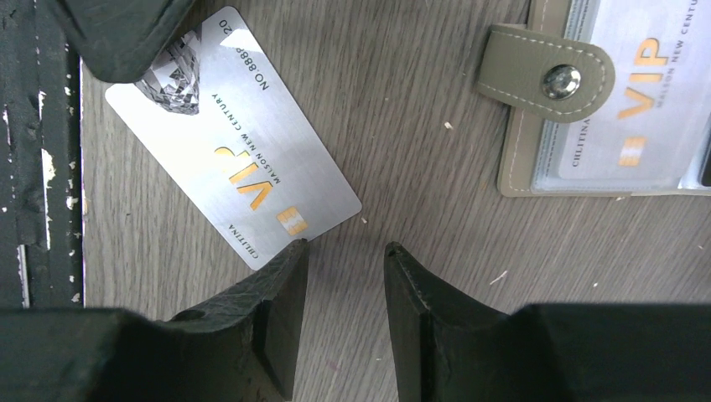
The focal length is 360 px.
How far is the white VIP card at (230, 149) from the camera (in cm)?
13.6
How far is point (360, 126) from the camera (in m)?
0.134
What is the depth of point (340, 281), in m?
0.159
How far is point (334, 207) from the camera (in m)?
0.145
